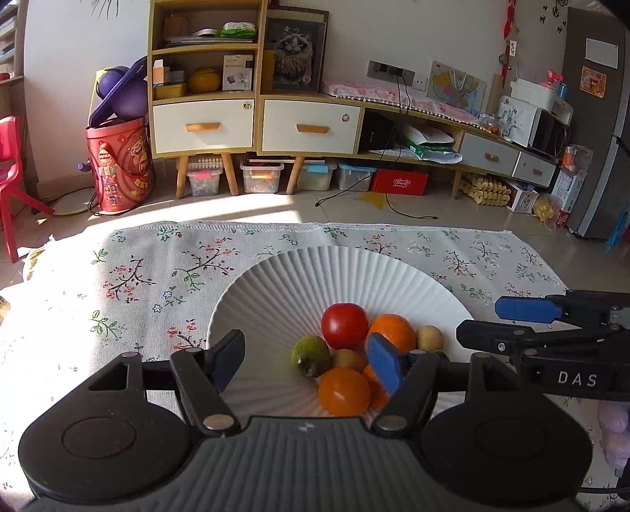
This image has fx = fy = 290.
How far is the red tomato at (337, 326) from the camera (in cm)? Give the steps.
Physical span ~ 3.7 cm
Edge pixels: (320, 326), (368, 326)
Span in the image = 368 - 320 = 48 px
Depth = focal length * physical span / span in the image = 290 * 3.7 / 48 = 22.4 cm
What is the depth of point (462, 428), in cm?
5.3
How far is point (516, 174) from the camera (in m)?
1.31
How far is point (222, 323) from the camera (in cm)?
19.0
